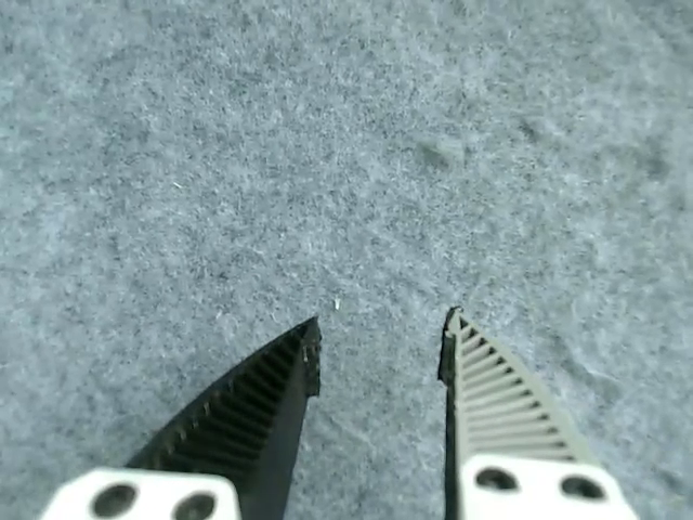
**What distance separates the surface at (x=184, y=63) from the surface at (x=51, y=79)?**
Straight-line distance, the surface at (x=184, y=63) to the surface at (x=51, y=79): 0.043 m.

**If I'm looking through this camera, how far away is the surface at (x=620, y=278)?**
The surface at (x=620, y=278) has a depth from the camera of 0.140 m.

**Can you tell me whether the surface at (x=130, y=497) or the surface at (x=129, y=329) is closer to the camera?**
Of the surface at (x=130, y=497) and the surface at (x=129, y=329), the lower depth value goes to the surface at (x=130, y=497).

